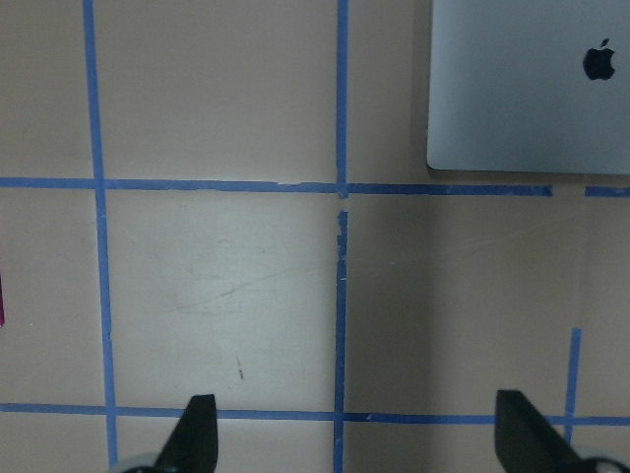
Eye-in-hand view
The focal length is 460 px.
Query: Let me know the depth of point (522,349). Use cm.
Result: Close to 47.8 cm.
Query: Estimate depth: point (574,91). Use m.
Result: 0.425 m from the camera.
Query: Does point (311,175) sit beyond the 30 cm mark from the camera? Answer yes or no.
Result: yes
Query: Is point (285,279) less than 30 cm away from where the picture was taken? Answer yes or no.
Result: no
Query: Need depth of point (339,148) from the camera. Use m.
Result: Roughly 0.443 m.
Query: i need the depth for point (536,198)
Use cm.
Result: It's roughly 45.0 cm from the lens.
